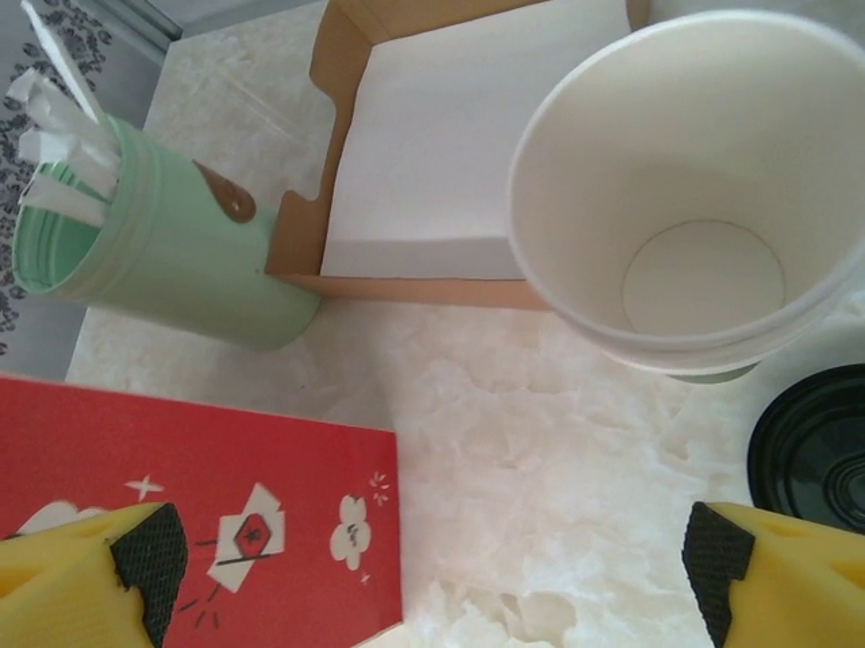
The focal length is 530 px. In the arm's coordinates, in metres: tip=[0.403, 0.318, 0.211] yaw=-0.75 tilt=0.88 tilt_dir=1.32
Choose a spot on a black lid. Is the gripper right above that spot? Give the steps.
Black lid: pixel (806, 452)
Where the gripper would land: (638, 504)
Error right in the image ≈ 0.070 m
Error up in the image ≈ 0.020 m
Image right, in the arm's axes = (cos(yaw), sin(yaw)) = (cos(-0.75), sin(-0.75)) = (0.732, -0.682)
Image up, in the arm's axes = (-sin(yaw), cos(yaw)) = (0.682, 0.732)
Move = error right · image right + error up · image up = 0.070 · (0.732, -0.682) + 0.020 · (0.682, 0.732) = (0.065, -0.033) m
Target = tip + move = (0.403, 0.318) + (0.065, -0.033) = (0.468, 0.285) m
Distance to move = √(0.065² + (-0.033)²) = 0.073 m
Lined up (within 0.02 m)? 0.073 ≥ 0.02, so no
